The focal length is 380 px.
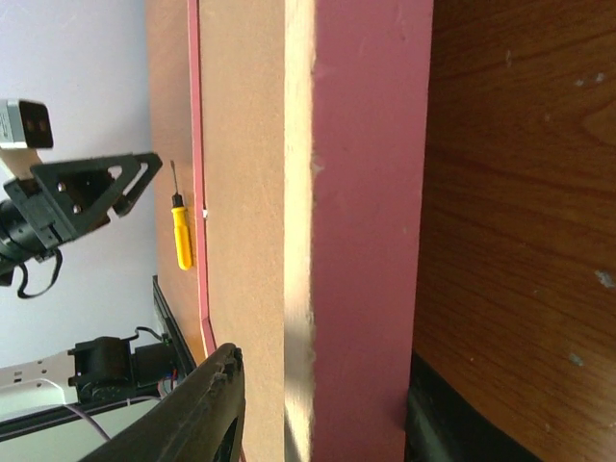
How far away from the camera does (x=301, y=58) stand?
6.5cm

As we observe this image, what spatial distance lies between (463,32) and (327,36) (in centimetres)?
7.8

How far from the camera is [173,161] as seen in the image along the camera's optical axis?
0.553 meters

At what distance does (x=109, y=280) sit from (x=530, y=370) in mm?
903

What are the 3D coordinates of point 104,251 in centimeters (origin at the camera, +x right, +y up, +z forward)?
(-45.1, -5.0, 83.0)

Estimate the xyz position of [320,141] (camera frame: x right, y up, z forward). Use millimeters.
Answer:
(2, 15, 63)

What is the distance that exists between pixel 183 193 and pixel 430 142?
1.420ft

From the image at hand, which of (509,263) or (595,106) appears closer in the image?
(595,106)

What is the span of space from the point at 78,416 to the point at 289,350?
3.086 ft

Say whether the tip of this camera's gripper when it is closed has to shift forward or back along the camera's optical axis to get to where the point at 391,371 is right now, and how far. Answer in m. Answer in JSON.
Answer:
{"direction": "back", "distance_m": 0.025}

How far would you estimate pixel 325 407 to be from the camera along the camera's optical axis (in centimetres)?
6.9

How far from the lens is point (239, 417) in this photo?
91 millimetres

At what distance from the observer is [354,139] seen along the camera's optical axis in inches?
2.52

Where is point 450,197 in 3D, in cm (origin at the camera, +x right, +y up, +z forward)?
(4.8, 1.1, 12.6)

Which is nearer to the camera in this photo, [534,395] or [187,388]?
[187,388]

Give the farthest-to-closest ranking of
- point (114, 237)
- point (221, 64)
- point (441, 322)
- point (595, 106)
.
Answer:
point (114, 237) > point (221, 64) > point (441, 322) > point (595, 106)

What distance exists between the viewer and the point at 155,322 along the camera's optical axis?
2.896 feet

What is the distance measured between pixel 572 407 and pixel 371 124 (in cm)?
9.4

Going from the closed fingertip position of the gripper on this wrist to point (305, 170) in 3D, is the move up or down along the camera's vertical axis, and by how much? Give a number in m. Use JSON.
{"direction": "up", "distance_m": 0.043}

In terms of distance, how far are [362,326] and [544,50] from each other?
0.087 meters

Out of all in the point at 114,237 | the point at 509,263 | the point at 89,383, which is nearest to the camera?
the point at 509,263

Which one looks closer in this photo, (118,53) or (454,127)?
(454,127)

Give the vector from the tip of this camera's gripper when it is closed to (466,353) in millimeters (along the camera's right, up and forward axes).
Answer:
(52, -9, 30)

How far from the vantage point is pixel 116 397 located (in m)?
0.562

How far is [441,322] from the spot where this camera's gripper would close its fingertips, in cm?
6.1

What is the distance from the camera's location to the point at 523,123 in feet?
0.338

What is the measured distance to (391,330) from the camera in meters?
0.070
